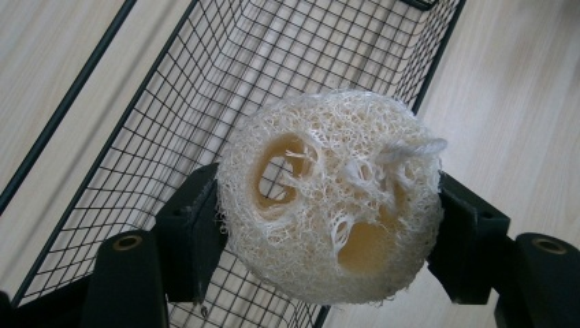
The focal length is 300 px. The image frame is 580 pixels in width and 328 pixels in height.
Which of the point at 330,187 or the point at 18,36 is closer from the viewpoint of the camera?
the point at 330,187

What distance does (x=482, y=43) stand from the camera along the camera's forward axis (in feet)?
0.86

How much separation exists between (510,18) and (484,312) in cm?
25.7

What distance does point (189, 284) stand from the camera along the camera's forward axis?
70mm

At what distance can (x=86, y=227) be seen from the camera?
0.730 ft

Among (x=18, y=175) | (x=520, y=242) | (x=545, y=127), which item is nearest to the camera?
(x=520, y=242)

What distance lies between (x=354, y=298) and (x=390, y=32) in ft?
0.81

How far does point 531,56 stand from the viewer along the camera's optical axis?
10.38 inches

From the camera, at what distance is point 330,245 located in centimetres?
7.7

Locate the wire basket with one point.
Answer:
(205, 89)

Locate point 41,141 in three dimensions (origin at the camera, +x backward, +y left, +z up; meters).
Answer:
(-0.226, 0.190, 0.018)

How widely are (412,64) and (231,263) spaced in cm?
21.9

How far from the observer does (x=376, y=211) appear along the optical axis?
78 millimetres

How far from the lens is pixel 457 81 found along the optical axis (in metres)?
0.26

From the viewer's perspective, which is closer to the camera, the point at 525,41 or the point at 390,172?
the point at 390,172

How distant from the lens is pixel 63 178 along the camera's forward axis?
23.5 centimetres

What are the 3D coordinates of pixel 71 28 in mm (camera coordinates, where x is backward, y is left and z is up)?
(-249, 185, 115)

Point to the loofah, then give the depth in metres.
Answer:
[328, 198], 0.076 metres
